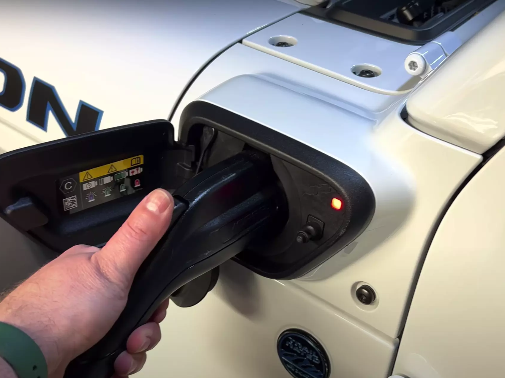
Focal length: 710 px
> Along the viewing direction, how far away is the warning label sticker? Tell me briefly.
It's roughly 74.9 centimeters from the lens.
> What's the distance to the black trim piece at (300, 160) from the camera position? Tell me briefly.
Close to 66.1 centimeters.
